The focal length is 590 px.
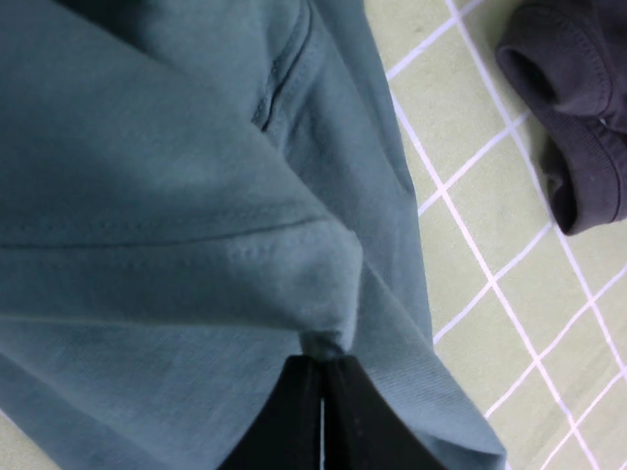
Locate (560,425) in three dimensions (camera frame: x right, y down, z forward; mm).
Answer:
(113, 87, 274)

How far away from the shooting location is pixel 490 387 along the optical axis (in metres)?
0.250

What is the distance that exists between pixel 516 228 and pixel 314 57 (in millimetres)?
120

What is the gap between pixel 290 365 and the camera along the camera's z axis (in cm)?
10.9

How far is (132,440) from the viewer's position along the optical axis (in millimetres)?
168

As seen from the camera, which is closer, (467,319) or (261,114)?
(261,114)

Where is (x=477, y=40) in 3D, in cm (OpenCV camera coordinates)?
(6.0, -7.1, 22.0)

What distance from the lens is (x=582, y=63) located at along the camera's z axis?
206 millimetres

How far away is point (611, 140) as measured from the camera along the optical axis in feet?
0.763

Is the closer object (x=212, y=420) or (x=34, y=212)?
(x=34, y=212)

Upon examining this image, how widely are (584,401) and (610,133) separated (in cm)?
12.7

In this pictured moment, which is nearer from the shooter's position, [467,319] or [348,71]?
[348,71]

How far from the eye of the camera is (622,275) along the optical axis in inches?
11.00

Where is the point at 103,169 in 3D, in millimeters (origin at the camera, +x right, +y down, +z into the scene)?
(-48, -15, 134)

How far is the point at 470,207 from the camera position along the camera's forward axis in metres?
0.230

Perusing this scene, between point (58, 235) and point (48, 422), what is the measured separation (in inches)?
2.44

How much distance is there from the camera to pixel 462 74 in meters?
0.219

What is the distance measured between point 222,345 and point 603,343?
19.6 cm

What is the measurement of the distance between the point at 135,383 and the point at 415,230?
107 mm

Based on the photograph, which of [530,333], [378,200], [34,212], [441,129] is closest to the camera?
[34,212]

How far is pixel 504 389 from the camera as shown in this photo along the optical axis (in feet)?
0.832

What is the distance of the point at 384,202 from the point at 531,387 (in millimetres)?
127

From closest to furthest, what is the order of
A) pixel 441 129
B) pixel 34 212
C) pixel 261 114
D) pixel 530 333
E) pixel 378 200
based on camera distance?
pixel 34 212 → pixel 261 114 → pixel 378 200 → pixel 441 129 → pixel 530 333
